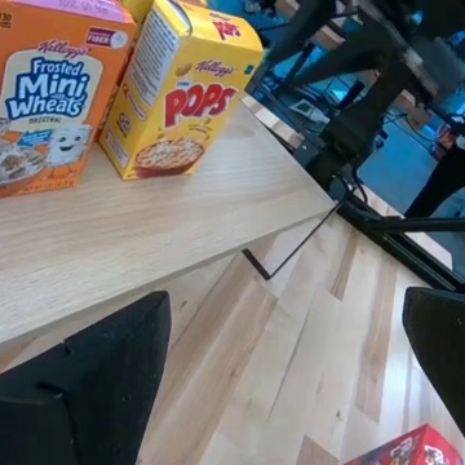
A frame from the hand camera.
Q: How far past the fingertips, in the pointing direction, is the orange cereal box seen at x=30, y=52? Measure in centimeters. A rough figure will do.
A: 11 cm.
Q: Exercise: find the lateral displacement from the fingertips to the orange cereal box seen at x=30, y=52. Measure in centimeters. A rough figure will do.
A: Left 11 cm.
